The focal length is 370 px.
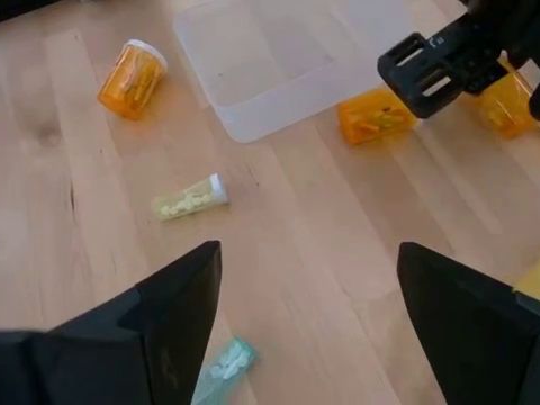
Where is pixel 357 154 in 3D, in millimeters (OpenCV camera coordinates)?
(79, -43, 327)

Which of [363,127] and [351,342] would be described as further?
[363,127]

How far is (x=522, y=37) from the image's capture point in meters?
0.218

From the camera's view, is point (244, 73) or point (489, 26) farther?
point (244, 73)

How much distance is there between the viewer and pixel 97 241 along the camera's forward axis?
0.325 m

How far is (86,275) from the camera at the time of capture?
12.31 inches

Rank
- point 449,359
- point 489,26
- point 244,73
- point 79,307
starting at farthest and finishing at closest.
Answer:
point 244,73 > point 79,307 > point 489,26 > point 449,359

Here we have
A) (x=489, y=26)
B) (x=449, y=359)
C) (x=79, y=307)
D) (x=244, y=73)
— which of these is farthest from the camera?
(x=244, y=73)

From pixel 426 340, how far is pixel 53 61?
1.631 feet

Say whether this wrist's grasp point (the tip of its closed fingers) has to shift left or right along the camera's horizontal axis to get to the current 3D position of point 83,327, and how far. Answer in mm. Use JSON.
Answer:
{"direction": "left", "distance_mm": 43}

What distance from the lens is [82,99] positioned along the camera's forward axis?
401 millimetres

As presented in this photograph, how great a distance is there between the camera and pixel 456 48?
23.9 centimetres

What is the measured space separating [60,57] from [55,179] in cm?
17.0

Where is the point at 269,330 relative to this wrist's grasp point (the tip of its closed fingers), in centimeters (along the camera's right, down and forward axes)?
(-1.2, 7.8, 16.5)

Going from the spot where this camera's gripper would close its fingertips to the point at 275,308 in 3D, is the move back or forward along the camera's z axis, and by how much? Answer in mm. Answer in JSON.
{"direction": "forward", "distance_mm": 171}

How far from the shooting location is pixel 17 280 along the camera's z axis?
321 mm

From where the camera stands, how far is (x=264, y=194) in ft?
1.052

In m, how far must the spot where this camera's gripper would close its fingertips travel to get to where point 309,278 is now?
0.184

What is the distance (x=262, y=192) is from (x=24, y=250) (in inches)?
8.87

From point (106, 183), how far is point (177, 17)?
0.716 feet

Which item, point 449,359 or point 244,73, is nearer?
point 449,359

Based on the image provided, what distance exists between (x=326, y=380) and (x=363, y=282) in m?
0.076

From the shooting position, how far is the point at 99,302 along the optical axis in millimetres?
299

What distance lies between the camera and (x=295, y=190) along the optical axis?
0.319 metres

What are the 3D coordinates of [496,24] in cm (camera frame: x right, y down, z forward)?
(14.7, -11.5, 23.1)

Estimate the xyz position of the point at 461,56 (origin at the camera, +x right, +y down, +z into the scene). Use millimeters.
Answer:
(128, -97, 239)

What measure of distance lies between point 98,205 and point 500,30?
348 millimetres
